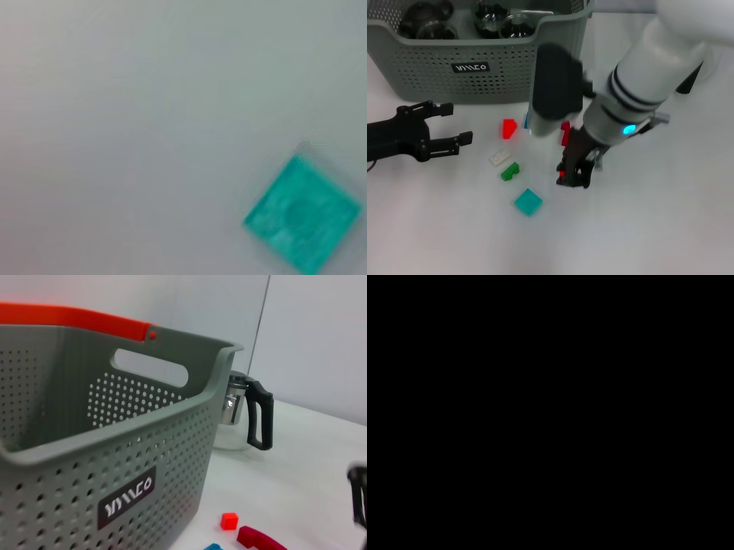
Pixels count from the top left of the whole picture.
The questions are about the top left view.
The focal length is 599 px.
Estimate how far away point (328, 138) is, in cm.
23.6
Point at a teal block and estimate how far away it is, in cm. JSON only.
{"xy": [302, 214], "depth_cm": 22.1}
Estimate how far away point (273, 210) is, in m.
0.222
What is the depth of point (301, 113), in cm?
23.9
